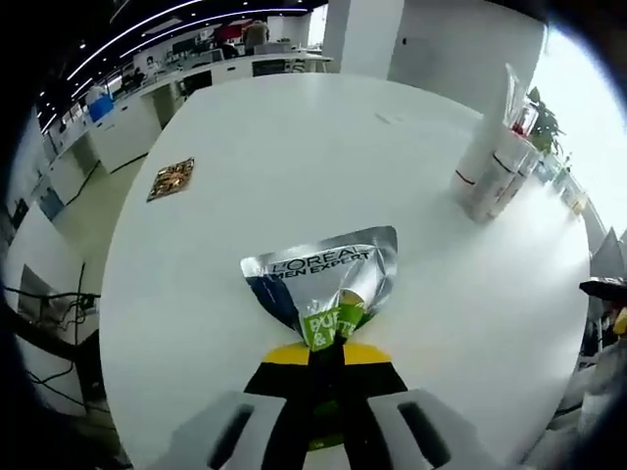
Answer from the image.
- camera depth of pixel <378, 336>: 12.6 cm
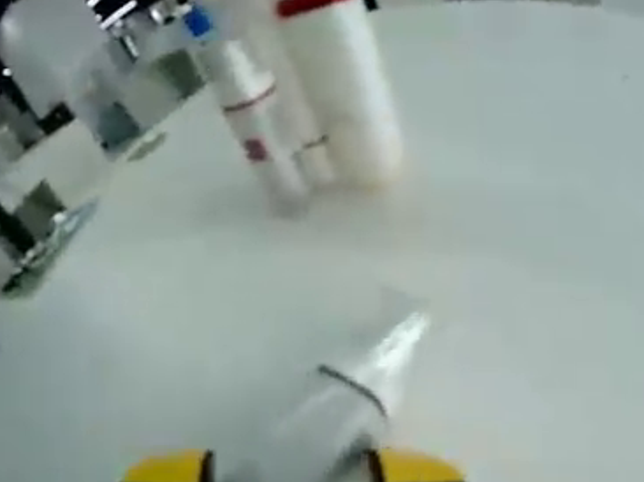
- camera depth of pixel <4, 124>: 340.1 cm
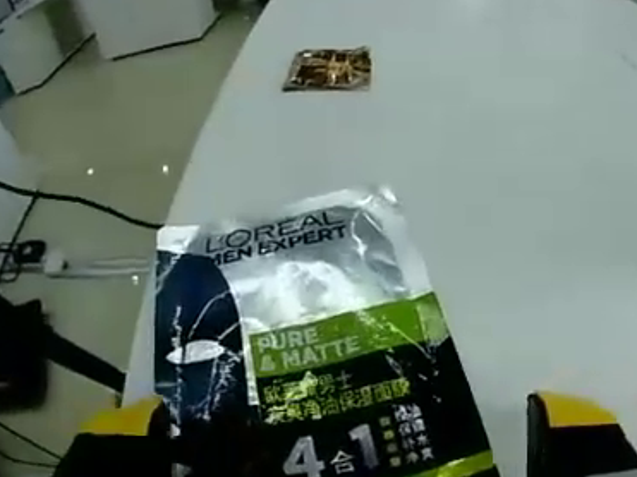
- camera depth of pixel <165, 40>: 202.0 cm
